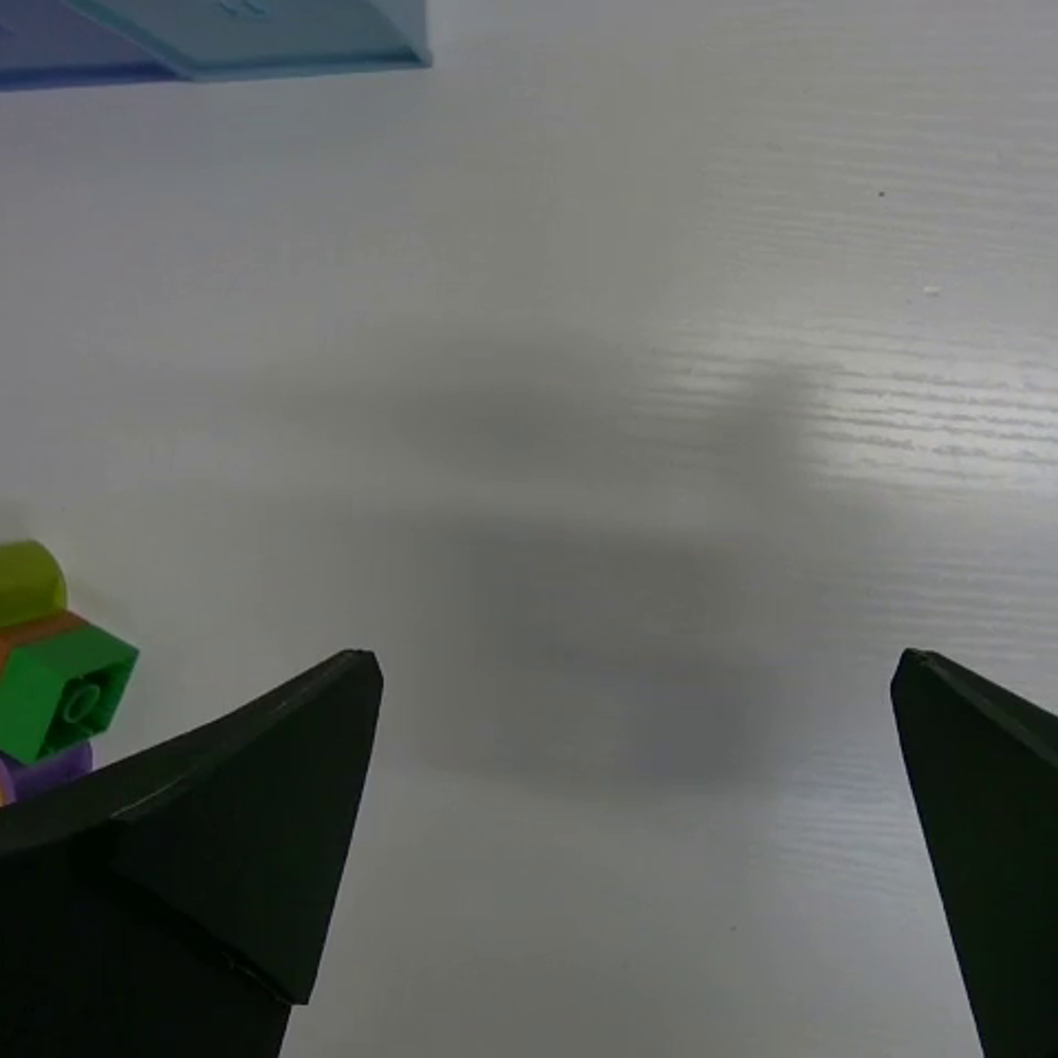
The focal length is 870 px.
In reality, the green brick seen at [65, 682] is 0.035 m wide.
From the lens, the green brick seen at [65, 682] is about 0.251 m away.
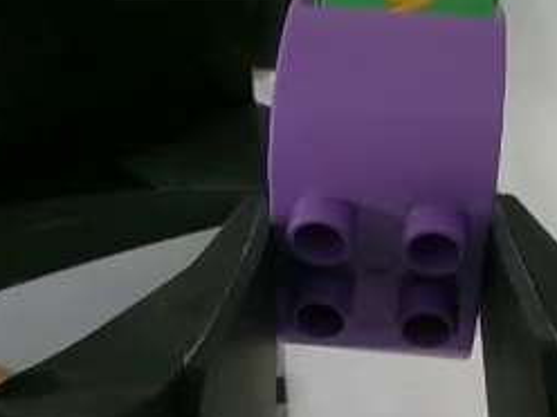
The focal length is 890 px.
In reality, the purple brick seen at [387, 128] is 0.031 m wide.
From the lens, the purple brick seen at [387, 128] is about 0.120 m away.
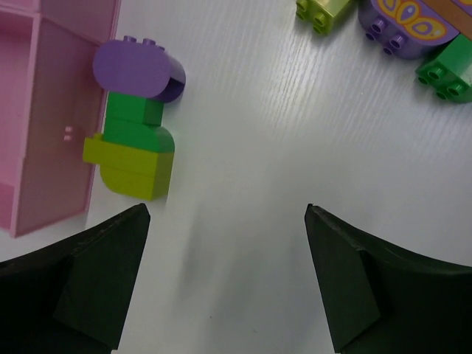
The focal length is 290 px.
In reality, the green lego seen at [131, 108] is 0.019 m wide.
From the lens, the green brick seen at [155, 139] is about 0.217 m away.
